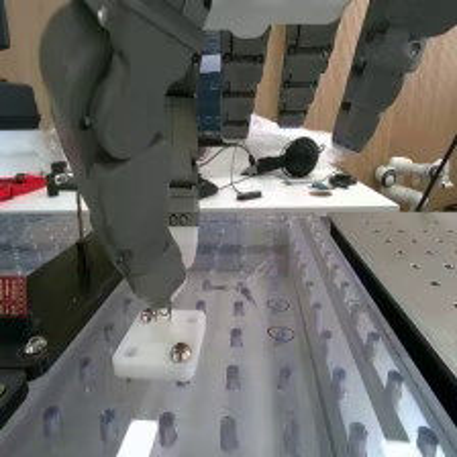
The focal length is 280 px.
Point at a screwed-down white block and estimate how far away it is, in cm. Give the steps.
Position in the image: (145, 353)
Endpoints: (119, 345), (200, 345)
Size in the image = 200 - 119 = 81 px
Actual size: about 4.0 cm
Distance = focal length * actual size / size in the image = 280 * 4.0 / 81 = 13.8 cm
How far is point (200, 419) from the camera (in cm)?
11.1
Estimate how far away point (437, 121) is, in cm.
226.7
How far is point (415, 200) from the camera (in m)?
2.12
